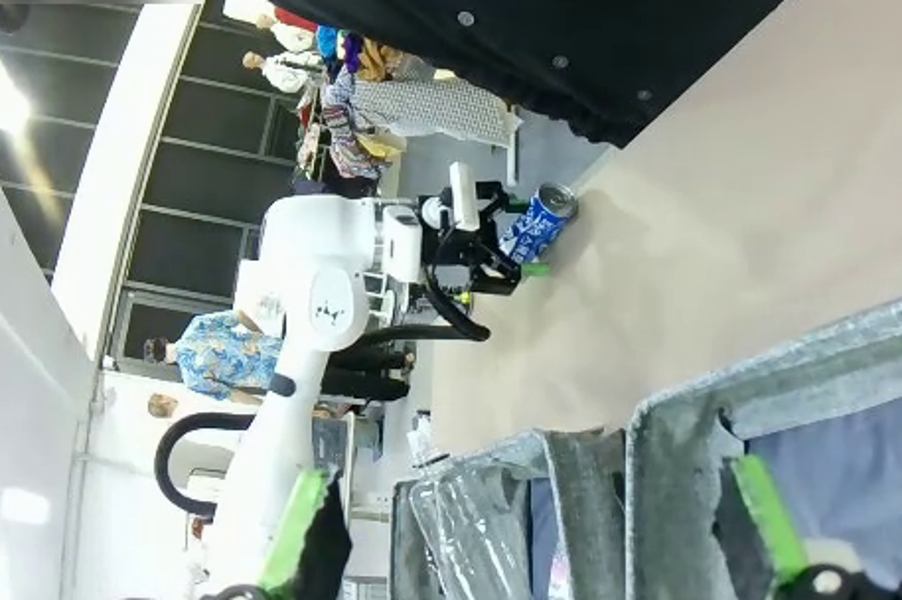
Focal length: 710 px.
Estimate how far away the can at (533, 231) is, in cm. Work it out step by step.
True size ~ 11.0 cm
Edge pixels: (512, 259), (566, 188)
Apparent size = sqrt((566 - 512)**2 + (259 - 188)**2) = 89 px
Distance = focal length * true size / apparent size = 710 * 11.0 / 89 = 87.8 cm
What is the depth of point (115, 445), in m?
5.045
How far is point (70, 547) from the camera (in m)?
4.429
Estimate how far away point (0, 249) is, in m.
3.034
